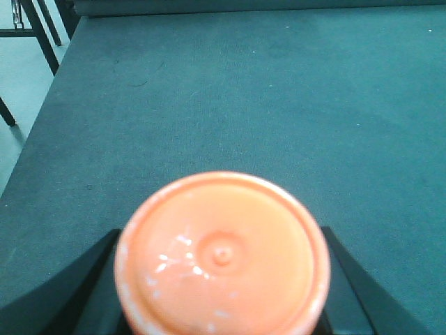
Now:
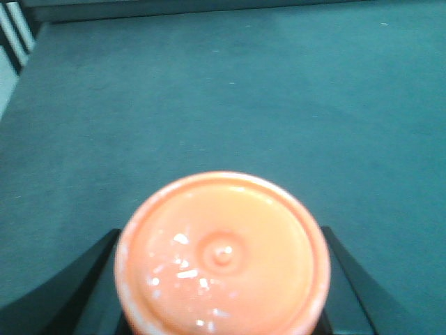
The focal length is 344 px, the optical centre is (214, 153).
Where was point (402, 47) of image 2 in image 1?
out of view
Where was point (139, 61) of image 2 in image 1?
[176, 58]
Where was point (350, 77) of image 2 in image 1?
[395, 85]
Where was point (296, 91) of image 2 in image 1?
[338, 96]
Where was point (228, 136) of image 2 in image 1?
[267, 140]
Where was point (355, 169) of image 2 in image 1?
[402, 183]
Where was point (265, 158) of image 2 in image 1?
[306, 166]
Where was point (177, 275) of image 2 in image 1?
moved
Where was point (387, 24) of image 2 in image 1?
[433, 31]
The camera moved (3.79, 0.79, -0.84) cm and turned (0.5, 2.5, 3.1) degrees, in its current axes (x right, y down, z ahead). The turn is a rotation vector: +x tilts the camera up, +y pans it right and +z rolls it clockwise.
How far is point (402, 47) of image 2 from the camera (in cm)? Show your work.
Same point in image 1: out of view, so can't triangulate
Depth by eye ~ 72.8 cm
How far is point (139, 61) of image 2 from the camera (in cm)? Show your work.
Same point in image 1: (176, 58)
Lens distortion: small
Corrected for the turn = (176, 58) rotated by (-0.5, -2.5, -3.1) degrees = (156, 63)
Parallax in x = 156 - 139 = 17 px
Pixels from centre = 156 - 214 = -58 px
Depth = (focal length * move right - pixels from centre * move ahead) / parallax = (344 * 3.79 - (-58) * (-0.84)) / 17 = (1303.76 - 48.72) / 17 = 1255.04 / 17 = 73.8 cm
